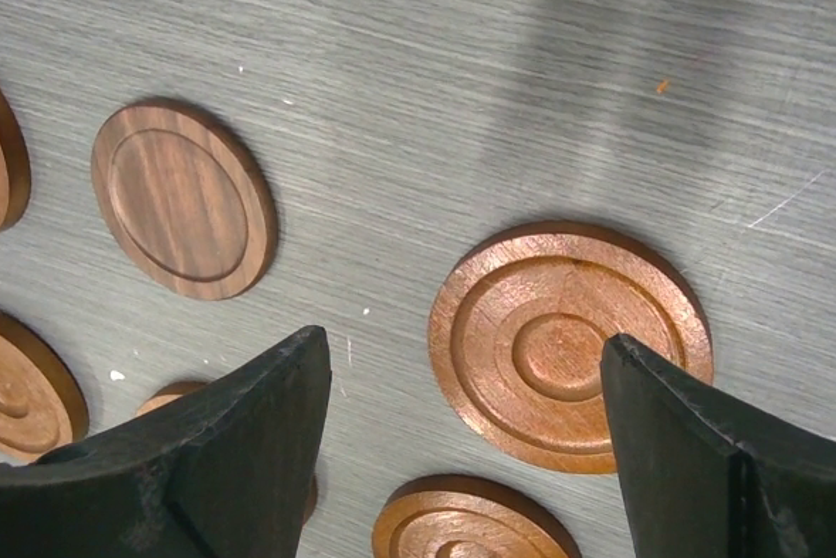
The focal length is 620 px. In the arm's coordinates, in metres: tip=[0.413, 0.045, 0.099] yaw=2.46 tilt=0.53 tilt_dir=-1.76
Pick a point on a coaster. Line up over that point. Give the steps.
Coaster: pixel (561, 286)
Where the gripper would land: (526, 235)
Offset right in the image ≈ 0.014 m
Offset up in the image ≈ -0.020 m
Image right, in the arm's axes = (cos(yaw), sin(yaw)) = (cos(2.46), sin(2.46)) = (-0.777, 0.630)
Image up, in the arm's axes = (-sin(yaw), cos(yaw)) = (-0.630, -0.777)
Move = offset right · image right + offset up · image up = 0.014 · (-0.777, 0.630) + (-0.020) · (-0.630, -0.777) = (0.002, 0.024) m
Goal = tip + move = (0.413, 0.045) + (0.002, 0.024) = (0.415, 0.069) m
Length of the move = √(0.002² + 0.024²) = 0.024 m
Already lined up (within 0.02 m)? 0.024 ≥ 0.02, so no
